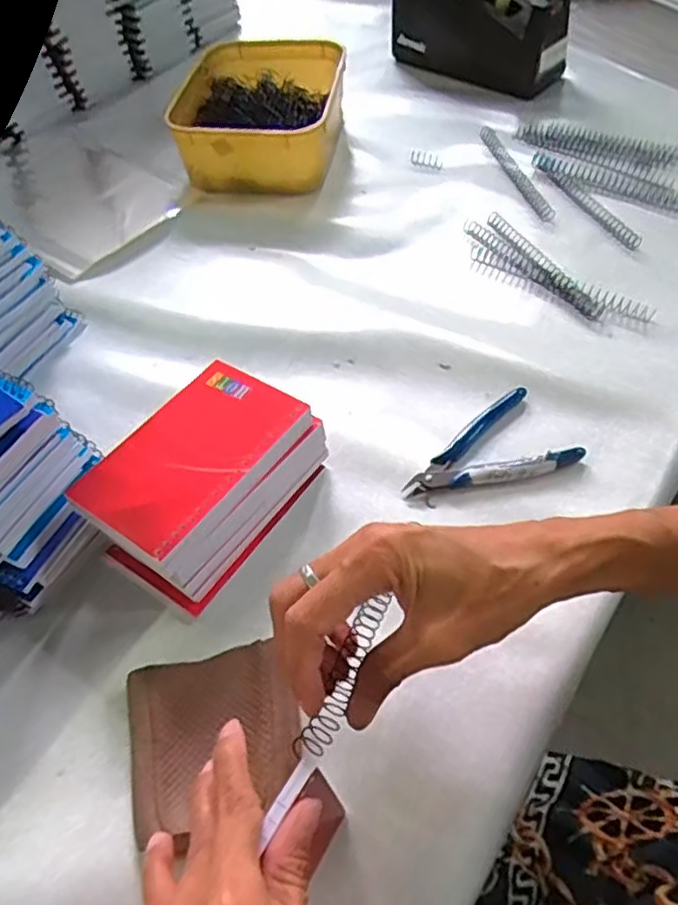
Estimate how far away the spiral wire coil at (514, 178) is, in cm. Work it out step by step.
Edge pixels: (481, 128), (551, 221)
True size across the line of sight ≈ 11.5 cm
Apparent size = √((551 - 481)² + (221 - 128)²) = 116 px
Focal length ≈ 650 px
Depth = focal length · true size / apparent size = 650 · 11.5 / 116 = 64.4 cm
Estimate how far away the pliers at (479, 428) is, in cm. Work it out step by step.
Edge pixels: (408, 499), (525, 388)
True size across the line of sight ≈ 10.8 cm
Apparent size = √((525 - 408)² + (499 - 388)²) = 161 px
Depth = focal length · true size / apparent size = 650 · 10.8 / 161 = 43.6 cm
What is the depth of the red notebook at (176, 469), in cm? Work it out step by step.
Edge pixels: (265, 383), (111, 540)
True size across the line of sight ≈ 13.1 cm
Apparent size = √((265 - 111)² + (540 - 383)²) = 220 px
Depth = focal length · true size / apparent size = 650 · 13.1 / 220 = 38.7 cm
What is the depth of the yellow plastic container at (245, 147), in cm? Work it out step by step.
Edge pixels: (164, 117), (342, 117)
True size across the line of sight ≈ 19.1 cm
Apparent size = 342 - 164 = 178 px
Depth = focal length · true size / apparent size = 650 · 19.1 / 178 = 69.7 cm
